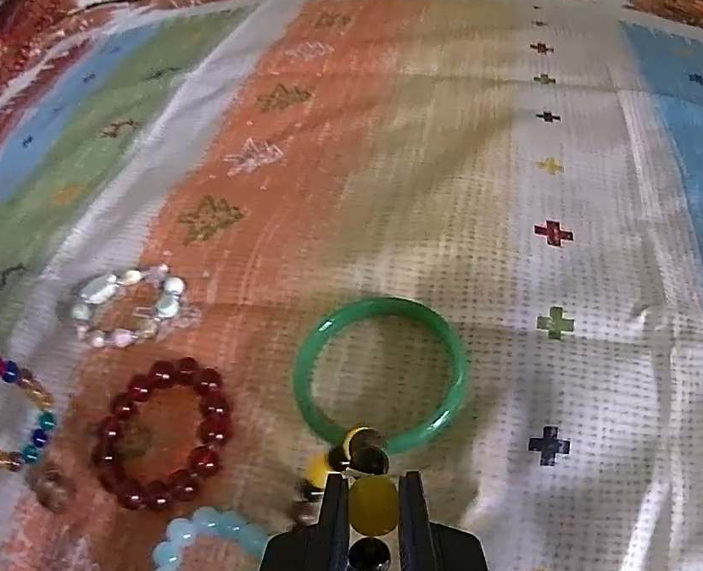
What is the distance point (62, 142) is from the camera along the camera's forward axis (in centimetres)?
40.7

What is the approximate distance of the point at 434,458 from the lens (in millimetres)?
190

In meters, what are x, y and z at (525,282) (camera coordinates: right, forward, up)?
(0.080, 0.234, 0.003)

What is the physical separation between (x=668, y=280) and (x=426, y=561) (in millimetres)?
209

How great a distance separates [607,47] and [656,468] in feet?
1.234

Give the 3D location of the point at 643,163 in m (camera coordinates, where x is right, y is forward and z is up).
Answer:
(0.178, 0.282, 0.083)

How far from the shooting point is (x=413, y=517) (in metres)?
0.094

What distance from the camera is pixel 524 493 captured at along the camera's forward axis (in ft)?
0.574

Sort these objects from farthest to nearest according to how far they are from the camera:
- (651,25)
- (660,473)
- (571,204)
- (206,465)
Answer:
(651,25), (571,204), (206,465), (660,473)

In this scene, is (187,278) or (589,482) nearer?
(589,482)

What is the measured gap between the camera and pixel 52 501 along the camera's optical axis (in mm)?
199

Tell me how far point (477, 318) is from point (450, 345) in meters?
0.020

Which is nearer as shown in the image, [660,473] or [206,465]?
[660,473]

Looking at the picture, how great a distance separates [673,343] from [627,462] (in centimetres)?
6.3

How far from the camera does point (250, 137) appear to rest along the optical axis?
350 millimetres

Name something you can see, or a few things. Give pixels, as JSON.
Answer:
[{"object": "green bangle", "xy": [381, 379]}]

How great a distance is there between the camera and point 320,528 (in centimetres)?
9.0

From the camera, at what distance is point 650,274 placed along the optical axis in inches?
8.91
